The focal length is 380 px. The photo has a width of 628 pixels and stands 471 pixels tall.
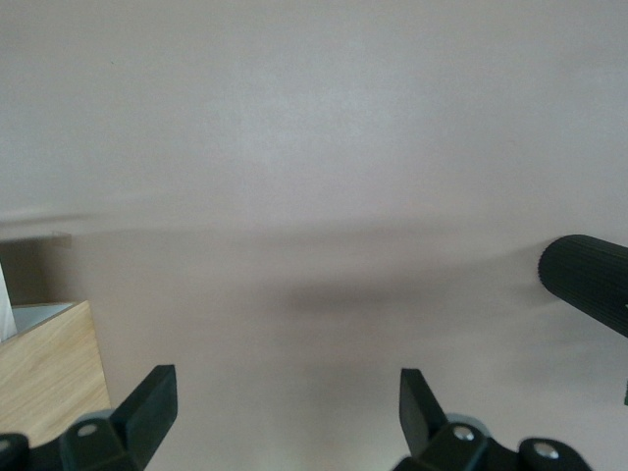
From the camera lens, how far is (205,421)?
60.7cm

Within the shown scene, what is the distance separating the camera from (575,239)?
515 millimetres

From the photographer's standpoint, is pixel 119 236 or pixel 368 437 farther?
pixel 368 437

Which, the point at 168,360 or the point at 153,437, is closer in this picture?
the point at 153,437

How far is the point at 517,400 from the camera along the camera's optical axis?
58.7 centimetres

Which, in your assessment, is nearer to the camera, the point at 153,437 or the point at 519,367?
the point at 153,437

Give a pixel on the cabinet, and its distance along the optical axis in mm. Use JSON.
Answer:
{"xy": [49, 367], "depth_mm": 487}

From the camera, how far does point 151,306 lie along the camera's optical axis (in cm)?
57.0

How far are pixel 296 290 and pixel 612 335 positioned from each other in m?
0.477

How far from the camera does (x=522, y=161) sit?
517mm

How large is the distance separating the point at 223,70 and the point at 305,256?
0.908 feet

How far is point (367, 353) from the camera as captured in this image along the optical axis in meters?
0.577

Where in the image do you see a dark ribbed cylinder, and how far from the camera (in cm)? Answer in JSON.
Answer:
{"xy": [587, 279], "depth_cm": 45.1}

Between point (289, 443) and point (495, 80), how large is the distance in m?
0.618

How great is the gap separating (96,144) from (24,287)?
0.816ft

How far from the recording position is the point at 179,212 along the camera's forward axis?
541mm

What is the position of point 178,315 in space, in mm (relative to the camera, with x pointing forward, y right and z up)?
(572, -209, -119)

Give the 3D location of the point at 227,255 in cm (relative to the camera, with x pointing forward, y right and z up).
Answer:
(55.2, -13.0, -2.7)

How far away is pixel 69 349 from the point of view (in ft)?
1.718
